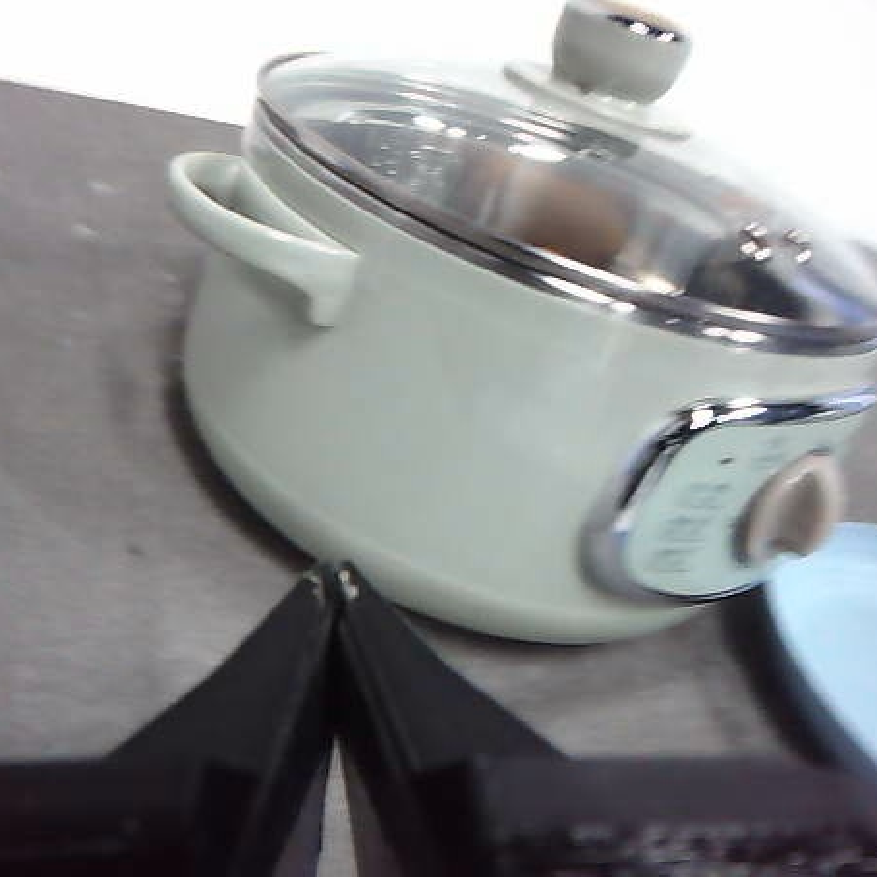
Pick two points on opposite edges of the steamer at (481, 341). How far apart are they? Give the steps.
True size ~ 26.5 cm
Edges: (185, 398), (868, 267)
Size in the image = sqrt((868 - 185)**2 + (398 - 267)**2) = 695 px
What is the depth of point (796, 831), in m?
0.05
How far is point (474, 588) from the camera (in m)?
0.27
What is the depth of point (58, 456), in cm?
32.8
